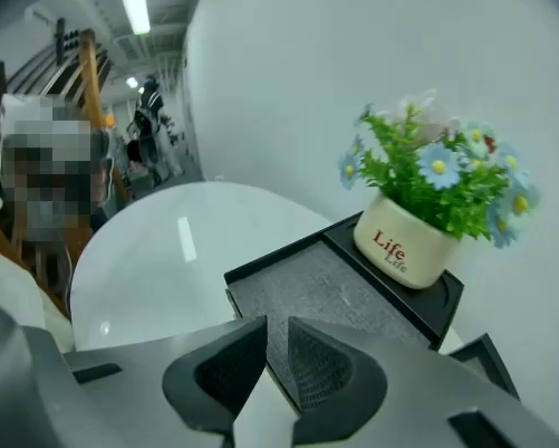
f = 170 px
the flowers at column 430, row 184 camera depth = 10.1 centimetres
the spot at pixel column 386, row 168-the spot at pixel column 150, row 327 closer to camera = the spot at pixel column 386, row 168
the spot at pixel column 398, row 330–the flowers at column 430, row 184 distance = 14.7 centimetres
